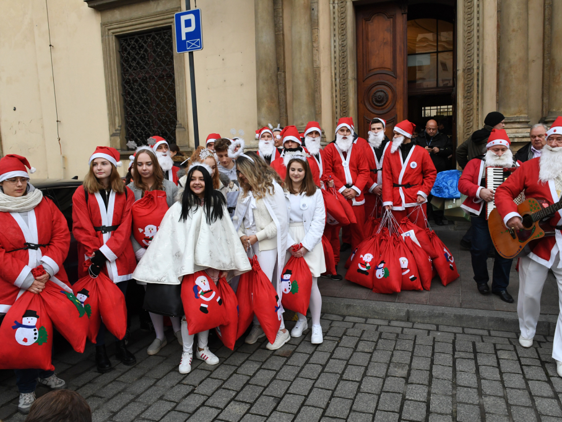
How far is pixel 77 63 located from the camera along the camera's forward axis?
11.4m

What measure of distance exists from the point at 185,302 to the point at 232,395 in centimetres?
81

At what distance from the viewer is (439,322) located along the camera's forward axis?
4.55 meters

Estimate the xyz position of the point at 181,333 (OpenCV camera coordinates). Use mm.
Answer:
(-846, 1038, 3964)

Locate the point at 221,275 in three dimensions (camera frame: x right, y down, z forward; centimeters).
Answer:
(-50, 54, 393)

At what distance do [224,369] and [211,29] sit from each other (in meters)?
7.73

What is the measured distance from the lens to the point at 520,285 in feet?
12.9

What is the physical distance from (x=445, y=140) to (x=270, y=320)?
17.6 feet

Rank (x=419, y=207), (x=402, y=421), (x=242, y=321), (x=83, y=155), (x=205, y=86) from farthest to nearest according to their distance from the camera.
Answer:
(x=83, y=155) → (x=205, y=86) → (x=419, y=207) → (x=242, y=321) → (x=402, y=421)

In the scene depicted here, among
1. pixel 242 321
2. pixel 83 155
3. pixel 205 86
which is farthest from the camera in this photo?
pixel 83 155

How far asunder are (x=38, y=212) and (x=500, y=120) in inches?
207

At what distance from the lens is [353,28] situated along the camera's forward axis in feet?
28.1

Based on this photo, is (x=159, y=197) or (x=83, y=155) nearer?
(x=159, y=197)

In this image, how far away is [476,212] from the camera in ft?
16.2

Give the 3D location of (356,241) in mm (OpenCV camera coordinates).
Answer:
(1013, 413, 6193)

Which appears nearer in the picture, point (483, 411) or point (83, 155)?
point (483, 411)

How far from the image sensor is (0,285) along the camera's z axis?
10.9 ft

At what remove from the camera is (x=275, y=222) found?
4.10 metres

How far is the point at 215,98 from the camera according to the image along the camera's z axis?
9.77m

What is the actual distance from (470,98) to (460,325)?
4628mm

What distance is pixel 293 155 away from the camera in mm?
4862

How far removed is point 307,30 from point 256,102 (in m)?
1.67

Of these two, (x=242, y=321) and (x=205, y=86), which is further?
(x=205, y=86)
